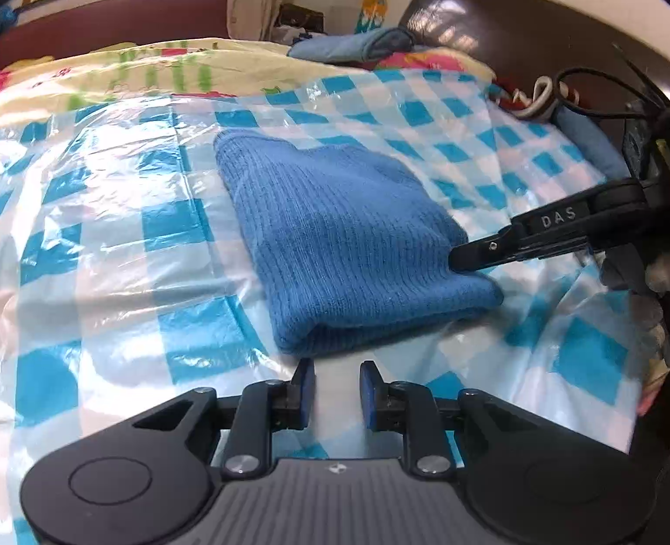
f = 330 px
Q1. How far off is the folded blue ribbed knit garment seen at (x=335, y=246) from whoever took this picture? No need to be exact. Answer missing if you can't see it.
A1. 18 cm

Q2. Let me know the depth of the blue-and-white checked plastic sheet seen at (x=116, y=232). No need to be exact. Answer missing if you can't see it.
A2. 21 cm

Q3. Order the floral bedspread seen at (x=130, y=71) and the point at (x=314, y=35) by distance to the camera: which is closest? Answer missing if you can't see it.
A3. the floral bedspread seen at (x=130, y=71)

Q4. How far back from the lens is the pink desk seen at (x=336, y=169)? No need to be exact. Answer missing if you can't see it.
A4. missing

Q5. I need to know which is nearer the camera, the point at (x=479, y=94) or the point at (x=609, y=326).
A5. the point at (x=609, y=326)

